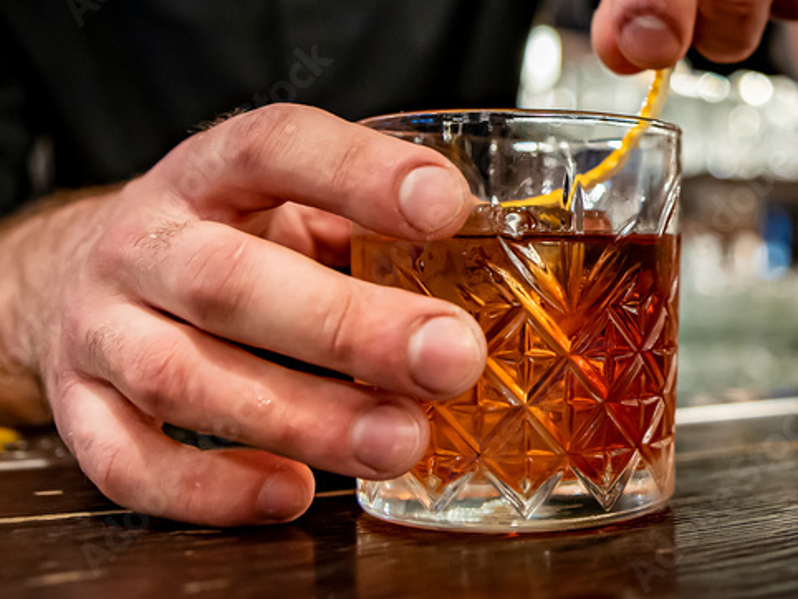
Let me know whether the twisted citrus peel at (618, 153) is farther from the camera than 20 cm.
Yes.
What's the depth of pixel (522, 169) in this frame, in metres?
It's about 0.368 m away.
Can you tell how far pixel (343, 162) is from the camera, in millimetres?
Its depth is about 347 mm.
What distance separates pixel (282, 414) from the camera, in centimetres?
35.2 cm from the camera.
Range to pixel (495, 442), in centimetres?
Maybe 36.3 cm.
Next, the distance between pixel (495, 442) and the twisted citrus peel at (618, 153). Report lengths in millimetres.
79 mm
